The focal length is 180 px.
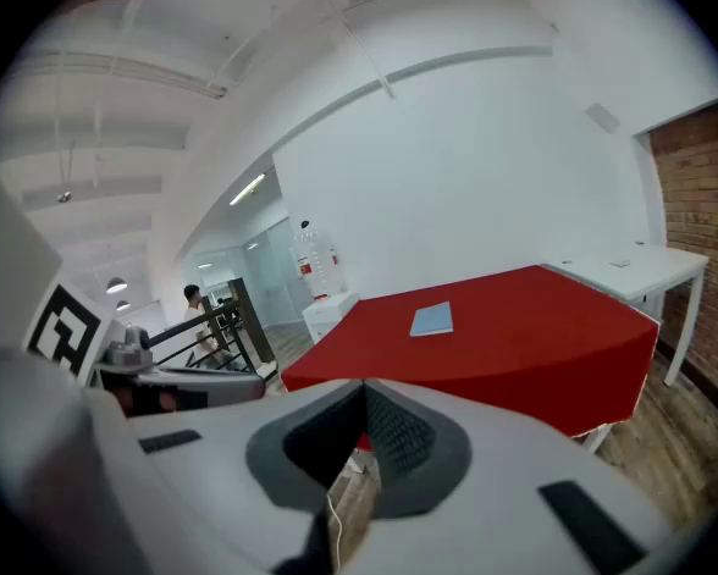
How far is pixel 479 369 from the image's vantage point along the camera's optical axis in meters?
0.375

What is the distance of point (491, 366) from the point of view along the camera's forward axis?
36.5 cm

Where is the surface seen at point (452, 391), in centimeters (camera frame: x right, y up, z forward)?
(22.6, -25.1, 38.4)

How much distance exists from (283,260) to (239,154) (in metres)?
2.853

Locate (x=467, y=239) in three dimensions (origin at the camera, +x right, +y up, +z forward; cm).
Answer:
(62.4, 27.7, 96.2)

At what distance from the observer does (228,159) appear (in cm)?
145.3

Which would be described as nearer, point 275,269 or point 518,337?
point 518,337

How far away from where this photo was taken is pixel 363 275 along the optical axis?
1.279 meters

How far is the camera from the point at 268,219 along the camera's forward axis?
3.971m

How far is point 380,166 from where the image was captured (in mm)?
1031

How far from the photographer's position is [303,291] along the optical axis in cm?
410.4

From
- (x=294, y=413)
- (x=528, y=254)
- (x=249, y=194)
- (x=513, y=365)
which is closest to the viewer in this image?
(x=294, y=413)

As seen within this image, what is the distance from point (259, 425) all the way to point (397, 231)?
116.3cm

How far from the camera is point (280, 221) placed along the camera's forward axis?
3844 mm

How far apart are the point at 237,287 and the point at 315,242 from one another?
1583mm

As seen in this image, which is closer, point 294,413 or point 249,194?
point 294,413

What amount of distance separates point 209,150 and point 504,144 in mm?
2856

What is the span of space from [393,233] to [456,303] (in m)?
0.580

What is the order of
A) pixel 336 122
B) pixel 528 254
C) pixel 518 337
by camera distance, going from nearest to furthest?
pixel 518 337 → pixel 528 254 → pixel 336 122

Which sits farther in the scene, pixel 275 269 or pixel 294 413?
pixel 275 269

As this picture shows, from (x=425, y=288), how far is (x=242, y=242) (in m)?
5.138

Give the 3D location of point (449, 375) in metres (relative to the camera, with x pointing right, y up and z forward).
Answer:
(0.221, -0.214, 0.397)

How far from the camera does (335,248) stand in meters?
1.304
